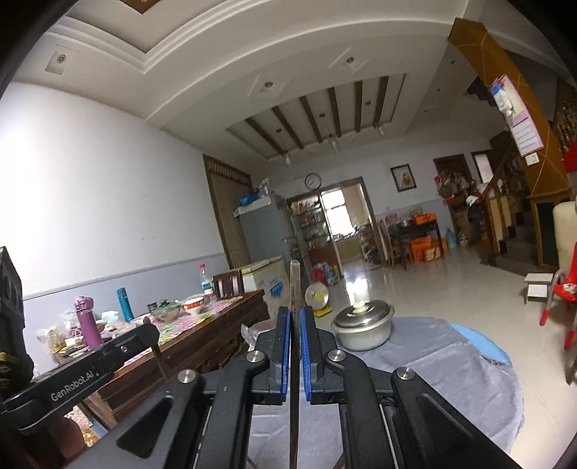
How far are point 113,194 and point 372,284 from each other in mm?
3622

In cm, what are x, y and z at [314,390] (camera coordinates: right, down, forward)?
(0.7, 4.6, 6.5)

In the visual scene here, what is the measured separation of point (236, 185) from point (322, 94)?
2068 millimetres

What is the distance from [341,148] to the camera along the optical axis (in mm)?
4262

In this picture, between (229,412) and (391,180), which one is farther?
(391,180)

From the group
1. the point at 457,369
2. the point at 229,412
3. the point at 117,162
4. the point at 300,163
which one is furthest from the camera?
the point at 300,163

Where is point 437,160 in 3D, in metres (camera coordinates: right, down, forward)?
(3.252, -2.096, 3.864)

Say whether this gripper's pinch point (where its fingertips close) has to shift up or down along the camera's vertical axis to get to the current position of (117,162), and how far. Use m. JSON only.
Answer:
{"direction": "up", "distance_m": 0.824}

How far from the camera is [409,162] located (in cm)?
408.2

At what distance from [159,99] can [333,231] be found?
4295 millimetres

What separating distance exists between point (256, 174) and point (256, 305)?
392.7 centimetres

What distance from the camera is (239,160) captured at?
3589 mm

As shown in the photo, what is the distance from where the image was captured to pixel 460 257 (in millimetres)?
3029

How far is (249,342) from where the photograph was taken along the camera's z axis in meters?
0.66

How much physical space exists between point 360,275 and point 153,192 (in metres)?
3.87

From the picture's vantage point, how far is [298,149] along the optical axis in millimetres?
3921

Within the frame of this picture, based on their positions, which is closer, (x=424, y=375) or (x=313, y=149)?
(x=424, y=375)

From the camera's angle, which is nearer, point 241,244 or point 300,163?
point 241,244

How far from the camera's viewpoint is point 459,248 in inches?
141.41

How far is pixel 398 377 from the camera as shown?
6.3 cm

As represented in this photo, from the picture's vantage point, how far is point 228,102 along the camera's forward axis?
78.21 inches

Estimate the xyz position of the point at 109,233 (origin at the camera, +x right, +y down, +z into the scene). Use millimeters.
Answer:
(-1356, -156, 1220)

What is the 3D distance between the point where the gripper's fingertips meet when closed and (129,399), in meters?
0.55

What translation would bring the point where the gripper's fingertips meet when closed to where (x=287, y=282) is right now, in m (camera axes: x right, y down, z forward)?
(-0.059, 0.331, 2.781)

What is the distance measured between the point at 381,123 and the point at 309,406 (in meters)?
4.42

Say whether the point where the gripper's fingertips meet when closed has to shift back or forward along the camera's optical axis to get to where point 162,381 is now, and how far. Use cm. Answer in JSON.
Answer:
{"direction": "forward", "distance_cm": 33.1}

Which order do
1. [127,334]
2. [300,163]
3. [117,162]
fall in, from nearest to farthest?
[127,334], [117,162], [300,163]
